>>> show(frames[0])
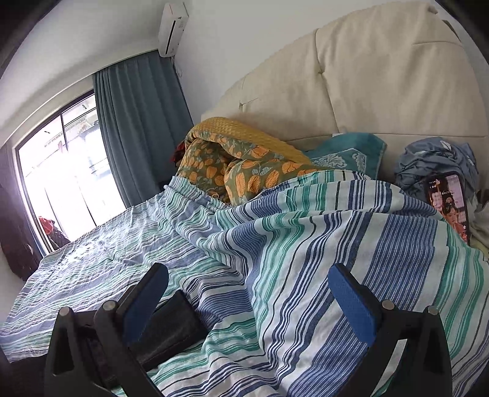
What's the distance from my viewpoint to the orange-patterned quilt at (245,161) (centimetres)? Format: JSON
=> {"result_cm": 36.7}
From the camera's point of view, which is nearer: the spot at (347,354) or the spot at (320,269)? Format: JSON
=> {"result": "spot at (347,354)"}
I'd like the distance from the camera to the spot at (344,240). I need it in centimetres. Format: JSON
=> {"result_cm": 14.5}
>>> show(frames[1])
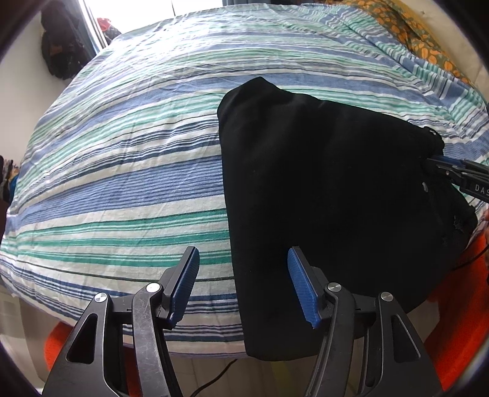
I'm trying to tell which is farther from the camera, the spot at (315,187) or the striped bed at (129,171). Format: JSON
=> {"result": "striped bed at (129,171)"}
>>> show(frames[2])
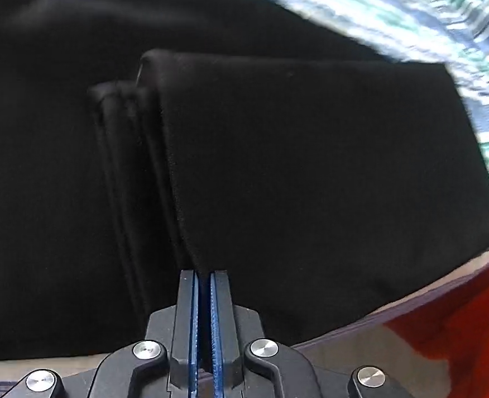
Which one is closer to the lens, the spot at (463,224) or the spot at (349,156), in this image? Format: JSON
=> {"result": "spot at (349,156)"}
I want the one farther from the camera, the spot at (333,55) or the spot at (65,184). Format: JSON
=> {"result": "spot at (333,55)"}
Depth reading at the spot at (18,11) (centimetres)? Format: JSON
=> {"result_cm": 13.6}
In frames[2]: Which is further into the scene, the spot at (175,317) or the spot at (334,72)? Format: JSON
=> {"result": "spot at (334,72)"}
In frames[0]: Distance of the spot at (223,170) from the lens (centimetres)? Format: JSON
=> {"result_cm": 70.5}
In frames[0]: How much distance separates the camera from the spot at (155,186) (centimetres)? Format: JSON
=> {"result_cm": 203.7}
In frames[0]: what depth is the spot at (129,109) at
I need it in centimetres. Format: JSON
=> {"result_cm": 174.6}
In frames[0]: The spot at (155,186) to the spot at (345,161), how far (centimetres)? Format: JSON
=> {"result_cm": 211.0}
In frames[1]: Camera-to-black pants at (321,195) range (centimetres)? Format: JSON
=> {"result_cm": 13.9}
